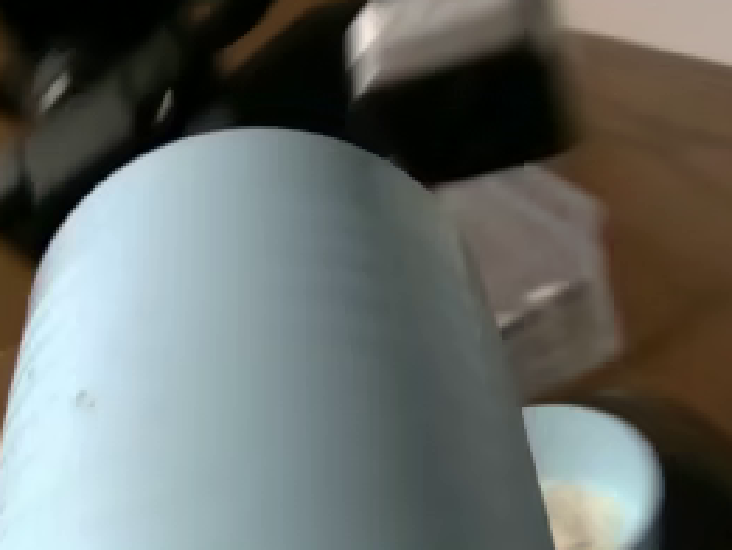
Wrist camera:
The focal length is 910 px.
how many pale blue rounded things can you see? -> two
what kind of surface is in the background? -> it's a brown surface that looks like wood.
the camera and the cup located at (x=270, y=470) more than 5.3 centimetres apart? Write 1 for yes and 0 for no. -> 1
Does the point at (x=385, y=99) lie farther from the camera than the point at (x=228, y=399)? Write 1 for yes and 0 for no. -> 1
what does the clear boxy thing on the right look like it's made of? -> clear plastic or glass
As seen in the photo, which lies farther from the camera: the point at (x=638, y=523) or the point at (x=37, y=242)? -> the point at (x=638, y=523)
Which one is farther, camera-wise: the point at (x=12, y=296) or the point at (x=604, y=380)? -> the point at (x=12, y=296)
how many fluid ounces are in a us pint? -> there are 16 fluid ounces in a us pint.
